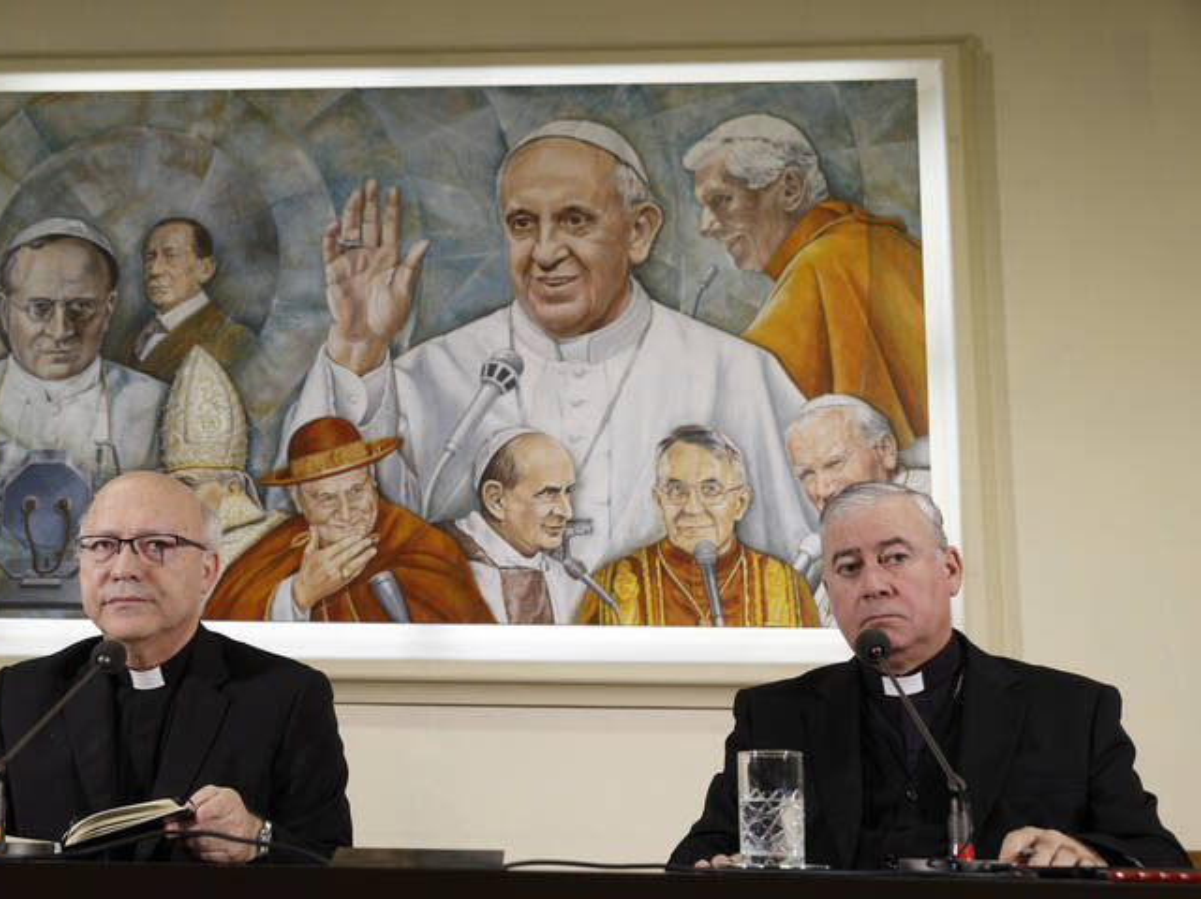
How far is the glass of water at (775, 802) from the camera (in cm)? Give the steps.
Edge pixels: (770, 750), (773, 867)
Physical size across the line of sight ≈ 18.2 cm
Size in pixels = sqrt((773 - 770)^2 + (867 - 750)^2) = 117 px
Focal length ≈ 1520 px
Distance = focal length * physical size / size in pixels = 1520 * 18.2 / 117 = 236.4 cm
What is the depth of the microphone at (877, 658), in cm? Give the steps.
Edge pixels: (870, 629), (974, 859)
Physical size across the line of sight ≈ 37.6 cm
Size in pixels = sqrt((974 - 870)^2 + (859 - 629)^2) = 252 px
Distance = focal length * physical size / size in pixels = 1520 * 37.6 / 252 = 226.8 cm
